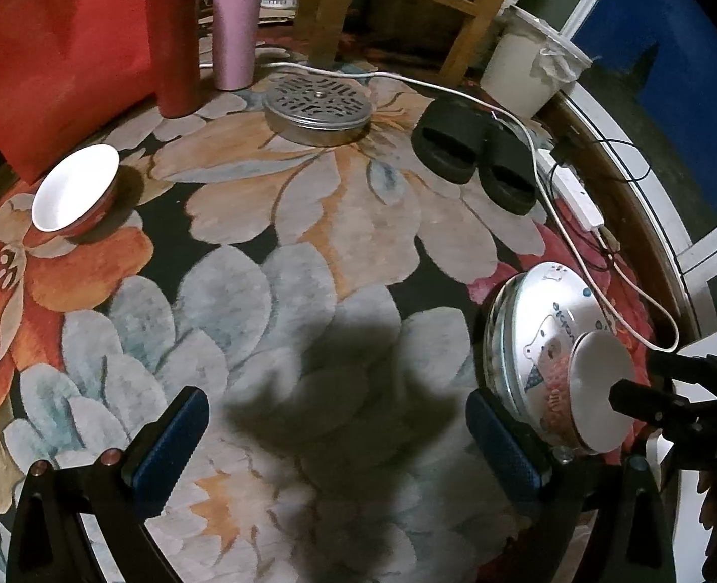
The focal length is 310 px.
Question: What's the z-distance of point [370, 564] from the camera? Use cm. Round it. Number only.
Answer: 17

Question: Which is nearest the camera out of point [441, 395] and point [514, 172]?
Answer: point [441, 395]

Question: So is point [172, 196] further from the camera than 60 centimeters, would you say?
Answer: No

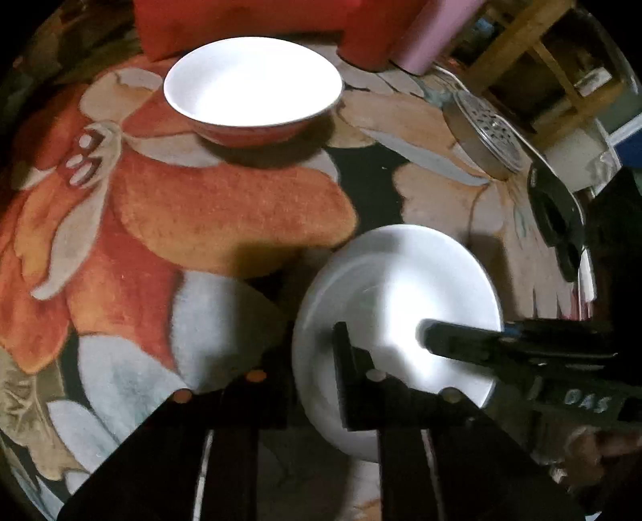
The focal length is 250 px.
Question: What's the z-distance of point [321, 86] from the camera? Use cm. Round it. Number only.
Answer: 13

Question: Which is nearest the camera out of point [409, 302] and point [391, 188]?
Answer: point [409, 302]

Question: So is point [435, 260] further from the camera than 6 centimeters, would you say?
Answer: Yes

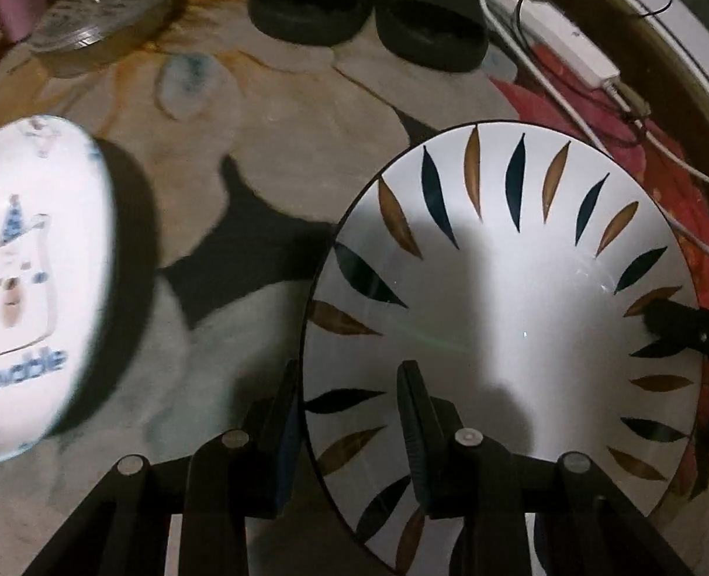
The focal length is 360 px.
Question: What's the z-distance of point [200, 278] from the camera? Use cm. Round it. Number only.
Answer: 16

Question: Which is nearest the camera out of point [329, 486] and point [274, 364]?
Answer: point [329, 486]

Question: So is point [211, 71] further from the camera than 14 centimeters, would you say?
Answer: Yes

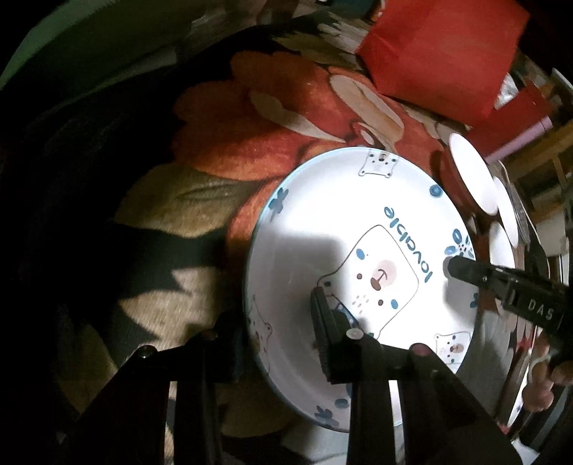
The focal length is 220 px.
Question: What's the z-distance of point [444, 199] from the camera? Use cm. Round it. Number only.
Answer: 14

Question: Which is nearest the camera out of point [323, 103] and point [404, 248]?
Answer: point [404, 248]

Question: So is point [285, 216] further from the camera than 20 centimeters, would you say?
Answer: No

